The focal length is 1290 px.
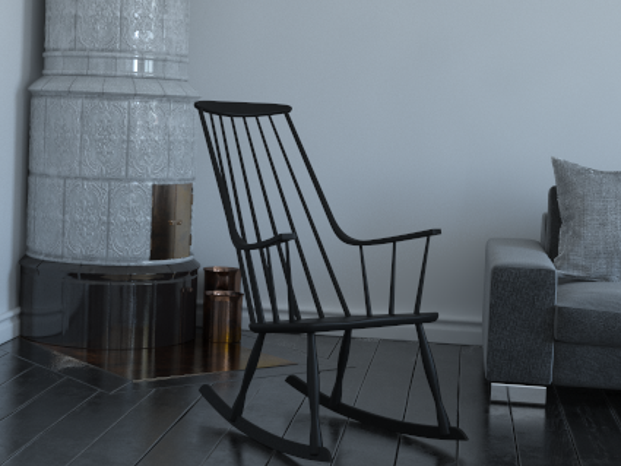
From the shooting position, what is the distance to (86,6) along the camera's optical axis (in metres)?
5.08

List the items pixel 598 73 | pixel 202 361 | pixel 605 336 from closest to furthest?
1. pixel 605 336
2. pixel 202 361
3. pixel 598 73

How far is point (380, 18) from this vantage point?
5.57 m

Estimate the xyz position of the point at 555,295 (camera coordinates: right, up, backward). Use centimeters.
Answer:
(84, -21, -444)

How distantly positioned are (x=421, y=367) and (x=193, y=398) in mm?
1108

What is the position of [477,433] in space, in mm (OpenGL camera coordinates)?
(518, -623, -4065)

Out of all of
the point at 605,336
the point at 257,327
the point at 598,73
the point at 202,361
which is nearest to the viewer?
the point at 257,327

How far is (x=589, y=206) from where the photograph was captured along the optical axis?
16.1 ft

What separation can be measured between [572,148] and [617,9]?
610mm

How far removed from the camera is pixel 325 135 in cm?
564

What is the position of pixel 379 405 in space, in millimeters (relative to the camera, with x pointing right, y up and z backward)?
(230, -581, -4386)

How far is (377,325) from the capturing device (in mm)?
3705

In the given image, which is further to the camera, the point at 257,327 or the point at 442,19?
the point at 442,19

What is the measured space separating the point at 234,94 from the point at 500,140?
1.18 metres

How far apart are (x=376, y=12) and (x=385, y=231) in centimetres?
95

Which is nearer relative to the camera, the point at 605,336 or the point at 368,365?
the point at 605,336

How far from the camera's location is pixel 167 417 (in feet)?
13.3

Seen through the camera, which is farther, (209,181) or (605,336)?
(209,181)

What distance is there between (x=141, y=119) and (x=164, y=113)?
4.2 inches

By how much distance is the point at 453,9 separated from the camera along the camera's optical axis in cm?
553

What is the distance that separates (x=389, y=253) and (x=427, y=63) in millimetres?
841

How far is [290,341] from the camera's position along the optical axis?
5.53m

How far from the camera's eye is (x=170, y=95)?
515cm
